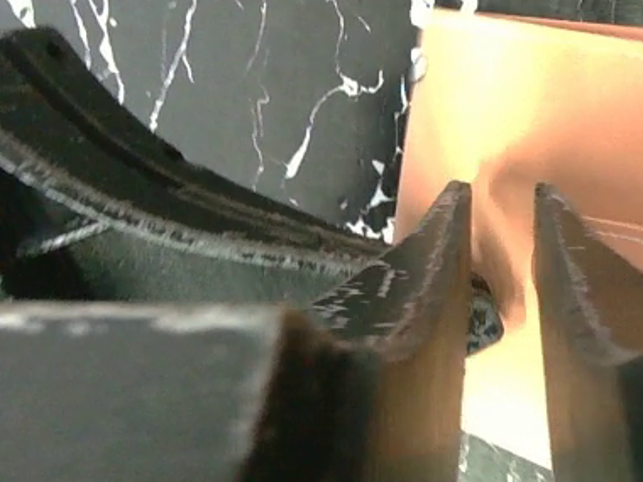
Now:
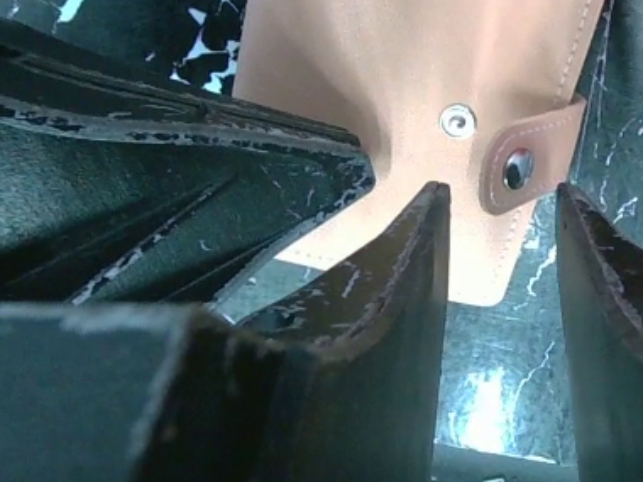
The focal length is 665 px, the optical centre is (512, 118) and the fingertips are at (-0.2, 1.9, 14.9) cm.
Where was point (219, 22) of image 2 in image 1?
[393, 172]
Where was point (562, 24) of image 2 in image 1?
out of view
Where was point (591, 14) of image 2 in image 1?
out of view
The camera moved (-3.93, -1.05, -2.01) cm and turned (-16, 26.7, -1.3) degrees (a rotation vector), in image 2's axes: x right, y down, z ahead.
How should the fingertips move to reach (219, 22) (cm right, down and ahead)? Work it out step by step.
In image 1: (393, 172)
Lens distortion: small
With the camera's turn undone = (393, 172) rotated by (16, -26.7, 1.3) degrees = (6, -37)
Parallax in x = 6 - 219 = -213 px
Pixels from centre = 6 - 512 = -506 px
Depth = (focal length * move right - pixels from centre * move ahead) / parallax = (665 * (-3.93) - (-506) * (-2.01)) / (-213) = (-2613.45 - 1017.06) / (-213) = -3630.51 / (-213) = 17.0 cm
Right of the camera = (x - centre x) * depth / focal length = (219 - 512) * 17.0 / 665 = -7.5 cm
Down from the camera = (y - centre y) * depth / focal length = (22 - 118) * 17.0 / 665 = -2.5 cm
Offset = (right, down, depth) - fingertips = (-7.5, -2.5, 17.0) - (-0.2, 1.9, 14.9) = (-7.3, -4.4, 2.1) cm
Between the fingers? no
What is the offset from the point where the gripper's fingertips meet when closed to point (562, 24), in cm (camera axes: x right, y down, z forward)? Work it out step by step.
In image 1: out of view, so can't triangulate
Depth ≈ 15.6 cm
Right of the camera = (x - centre x) * depth / focal length = (562 - 512) * 15.6 / 665 = 1.2 cm
Down from the camera = (y - centre y) * depth / focal length = (24 - 118) * 15.6 / 665 = -2.2 cm
Offset = (right, down, depth) - fingertips = (1.2, -2.2, 15.6) - (-0.2, 1.9, 14.9) = (1.4, -4.1, 0.7) cm
Between the fingers? no
